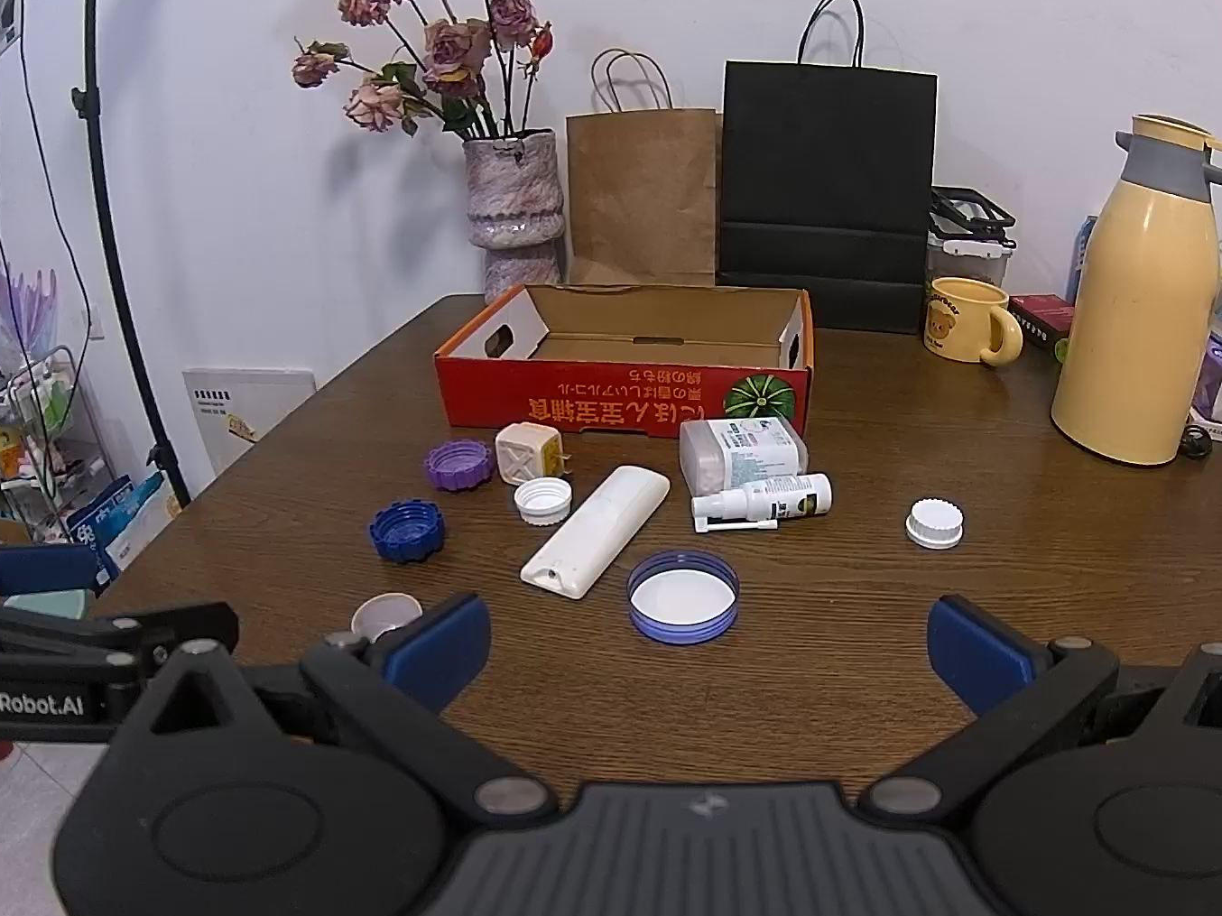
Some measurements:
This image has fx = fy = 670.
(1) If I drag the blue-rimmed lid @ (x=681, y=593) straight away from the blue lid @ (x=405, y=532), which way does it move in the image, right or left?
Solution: right
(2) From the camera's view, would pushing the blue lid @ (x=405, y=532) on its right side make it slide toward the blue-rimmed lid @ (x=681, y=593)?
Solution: no
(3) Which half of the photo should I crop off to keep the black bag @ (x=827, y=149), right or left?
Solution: left
